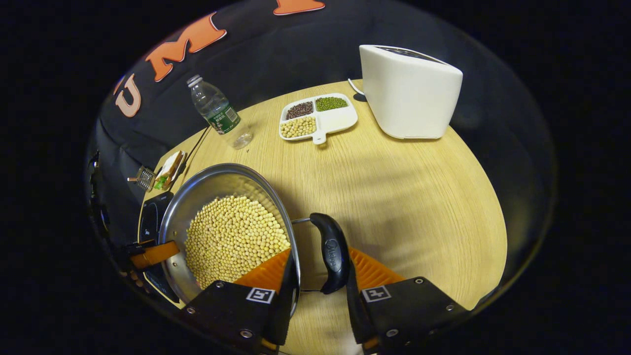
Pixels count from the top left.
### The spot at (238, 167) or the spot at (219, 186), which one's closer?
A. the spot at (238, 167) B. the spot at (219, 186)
A

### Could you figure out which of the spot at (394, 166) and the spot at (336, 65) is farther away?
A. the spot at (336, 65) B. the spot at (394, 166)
A

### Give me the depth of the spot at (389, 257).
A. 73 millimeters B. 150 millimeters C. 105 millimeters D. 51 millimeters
B

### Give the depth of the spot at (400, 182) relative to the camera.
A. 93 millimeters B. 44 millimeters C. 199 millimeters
C

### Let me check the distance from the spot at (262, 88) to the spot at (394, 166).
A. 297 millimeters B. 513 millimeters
B

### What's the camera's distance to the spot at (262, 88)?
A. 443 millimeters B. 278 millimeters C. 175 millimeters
A

